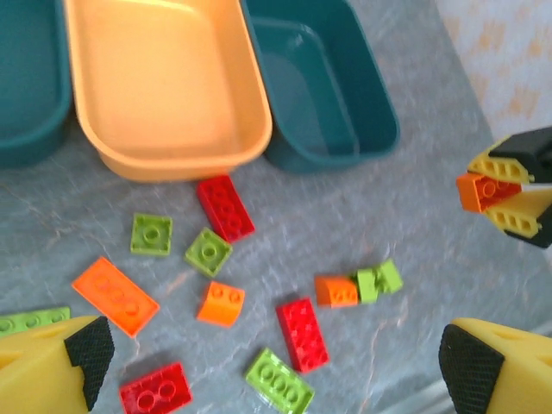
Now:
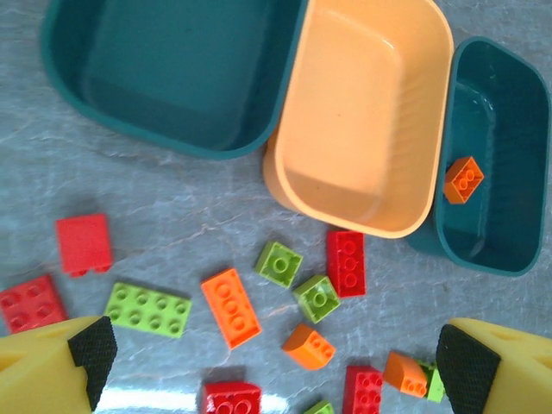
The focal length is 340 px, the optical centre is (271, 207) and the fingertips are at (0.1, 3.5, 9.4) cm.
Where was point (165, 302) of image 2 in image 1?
[34, 319]
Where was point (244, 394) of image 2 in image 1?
[162, 375]
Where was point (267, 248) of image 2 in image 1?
[133, 225]
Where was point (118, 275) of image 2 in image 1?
out of view
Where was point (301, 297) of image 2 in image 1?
[192, 259]
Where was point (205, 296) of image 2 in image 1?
[85, 297]
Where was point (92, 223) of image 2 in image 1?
out of view
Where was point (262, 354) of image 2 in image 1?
[176, 331]
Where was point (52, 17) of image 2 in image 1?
out of view
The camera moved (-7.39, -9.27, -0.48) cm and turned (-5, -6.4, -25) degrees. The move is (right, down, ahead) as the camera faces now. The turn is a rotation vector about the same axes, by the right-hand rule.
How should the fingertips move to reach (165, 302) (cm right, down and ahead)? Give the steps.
In image 1: (34, 319)
Lens distortion: small
With the camera's turn undone = (34, 319) rotated by (5, 6.4, 25) degrees = (72, 188)
Disparity in y = 188 - 302 = -114 px
Pixels from centre = 188 - 207 = -19 px
Depth = (focal length * move down - pixels from centre * move ahead) / disparity = (340 * (-9.27) - (-19) * (-0.48)) / (-114) = (-3151.8 - 9.12) / (-114) = -3160.92 / (-114) = 27.7 cm
Right of the camera = (x - centre x) * depth / focal length = (165 - 271) * 27.7 / 340 = -8.6 cm
Down from the camera = (y - centre y) * depth / focal length = (302 - 207) * 27.7 / 340 = 7.7 cm
From the fingertips = (right, down, depth) - fingertips = (-8.6, 7.7, 27.7) - (0.1, 3.5, 9.4) = (-8.7, 4.2, 18.3) cm
Between the fingers? no
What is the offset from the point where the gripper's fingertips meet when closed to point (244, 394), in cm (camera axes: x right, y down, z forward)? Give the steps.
In image 1: (162, 375)
Lens distortion: small
With the camera's turn undone = (162, 375) rotated by (5, 6.4, 25) degrees = (154, 286)
Disparity in y = 286 - 394 = -108 px
Pixels from centre = 286 - 207 = 79 px
Depth = (focal length * move down - pixels from centre * move ahead) / disparity = (340 * (-9.27) - 79 * (-0.48)) / (-108) = (-3151.8 - (-37.92)) / (-108) = -3113.88 / (-108) = 28.8 cm
Right of the camera ≈ -2.3 cm
Down from the camera ≈ 16.0 cm
From the fingertips = (right, down, depth) - fingertips = (-2.3, 16.0, 28.8) - (0.1, 3.5, 9.4) = (-2.4, 12.5, 19.4) cm
Between the fingers? no
